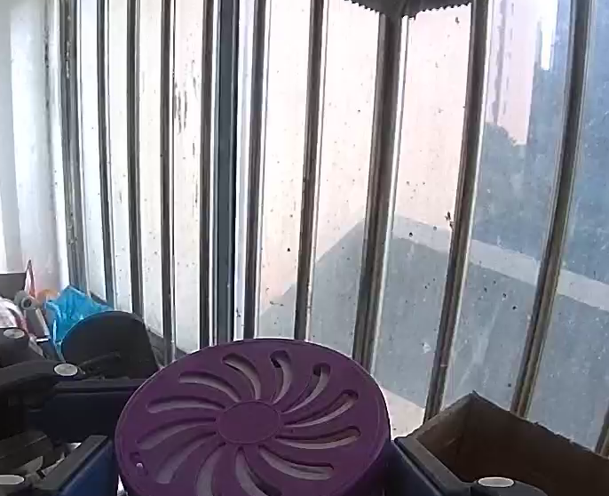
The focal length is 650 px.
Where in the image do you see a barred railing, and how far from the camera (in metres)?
(561, 181), 0.683 metres

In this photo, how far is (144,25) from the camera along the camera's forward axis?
1.164 meters

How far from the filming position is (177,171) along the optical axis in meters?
1.189

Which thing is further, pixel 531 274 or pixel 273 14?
pixel 273 14

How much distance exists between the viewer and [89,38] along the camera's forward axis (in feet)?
4.312

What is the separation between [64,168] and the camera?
4.809 ft

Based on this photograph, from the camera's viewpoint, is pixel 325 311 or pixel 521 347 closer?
pixel 521 347

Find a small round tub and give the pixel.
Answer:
(256, 467)

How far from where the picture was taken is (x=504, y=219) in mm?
770

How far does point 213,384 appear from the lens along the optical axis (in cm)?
13.0

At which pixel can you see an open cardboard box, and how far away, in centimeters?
(565, 459), 34.9 centimeters

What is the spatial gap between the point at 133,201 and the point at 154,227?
0.223ft

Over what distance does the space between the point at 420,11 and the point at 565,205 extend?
279mm

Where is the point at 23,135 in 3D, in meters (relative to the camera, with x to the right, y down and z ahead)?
(-0.668, -0.277, 1.481)

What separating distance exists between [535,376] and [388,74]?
40.6 centimetres

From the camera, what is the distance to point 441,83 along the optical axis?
2.588 feet

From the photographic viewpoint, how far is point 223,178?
1108 millimetres

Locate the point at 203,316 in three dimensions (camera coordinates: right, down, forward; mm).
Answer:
(-179, 122, 1175)

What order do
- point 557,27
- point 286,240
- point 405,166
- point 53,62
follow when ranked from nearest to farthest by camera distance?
point 557,27, point 405,166, point 286,240, point 53,62

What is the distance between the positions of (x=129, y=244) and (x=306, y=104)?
22.48 inches
